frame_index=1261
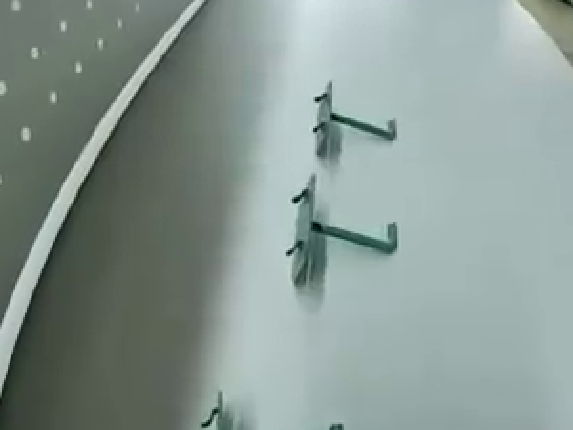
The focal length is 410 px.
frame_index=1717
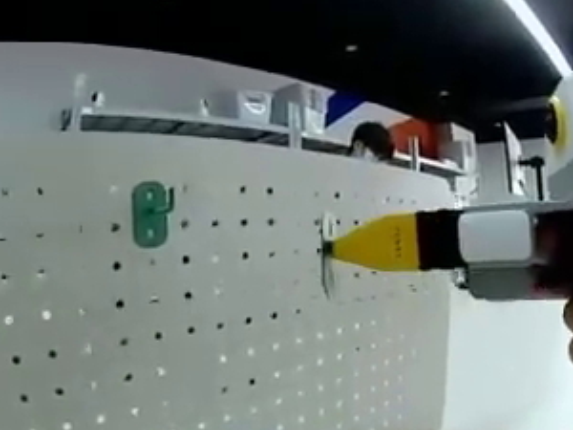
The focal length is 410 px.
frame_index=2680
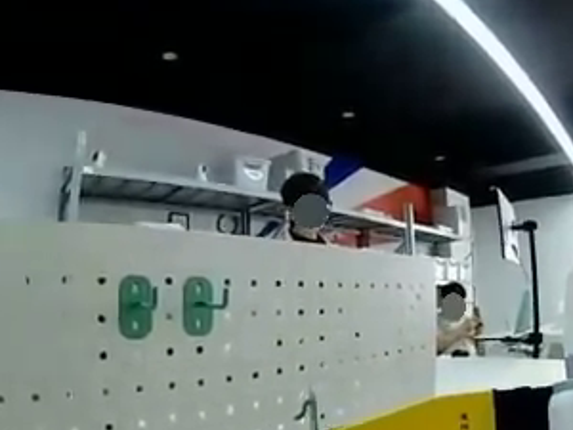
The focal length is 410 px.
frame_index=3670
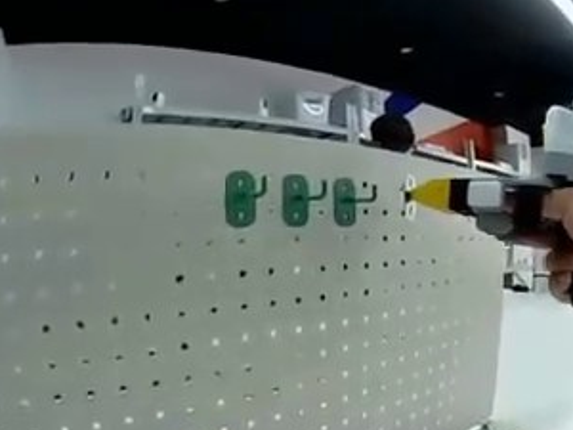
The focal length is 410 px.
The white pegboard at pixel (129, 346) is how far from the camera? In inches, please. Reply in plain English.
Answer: Around 10.5 inches.
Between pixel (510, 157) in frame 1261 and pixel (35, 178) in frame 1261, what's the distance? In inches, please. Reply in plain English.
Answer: About 9.6 inches apart.
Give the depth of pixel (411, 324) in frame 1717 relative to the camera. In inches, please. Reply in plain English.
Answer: 17.7 inches, roughly.
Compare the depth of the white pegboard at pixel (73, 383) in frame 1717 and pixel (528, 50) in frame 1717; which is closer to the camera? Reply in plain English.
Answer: It's the white pegboard at pixel (73, 383) in frame 1717.
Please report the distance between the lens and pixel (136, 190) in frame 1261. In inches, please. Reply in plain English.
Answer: That's 7.4 inches.
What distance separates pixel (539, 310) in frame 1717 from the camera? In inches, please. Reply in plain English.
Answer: Roughly 52.2 inches from the viewpoint.
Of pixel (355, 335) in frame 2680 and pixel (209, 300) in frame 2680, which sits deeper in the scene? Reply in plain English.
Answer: Looks like pixel (355, 335) in frame 2680.
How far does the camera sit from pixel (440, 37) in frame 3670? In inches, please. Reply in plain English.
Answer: Maybe 121.4 inches.
